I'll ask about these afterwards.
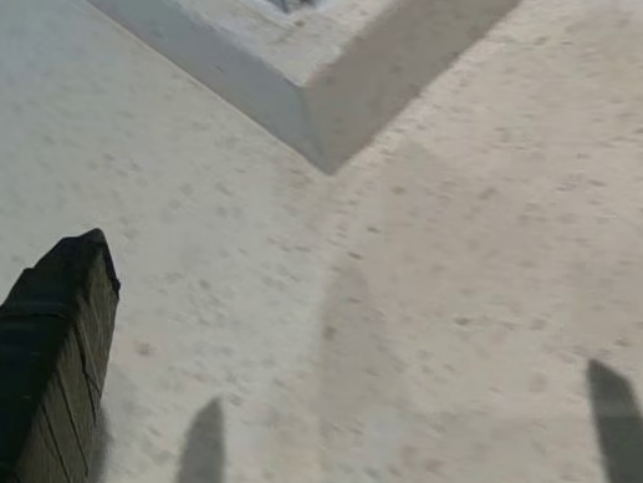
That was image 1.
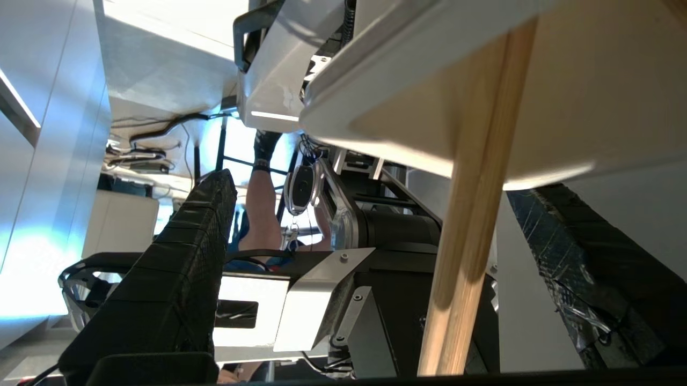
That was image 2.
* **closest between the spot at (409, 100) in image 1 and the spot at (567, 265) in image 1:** spot at (567, 265) in image 1
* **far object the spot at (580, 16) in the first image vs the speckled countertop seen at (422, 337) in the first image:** spot at (580, 16) in the first image
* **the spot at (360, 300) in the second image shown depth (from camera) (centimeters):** 42.4
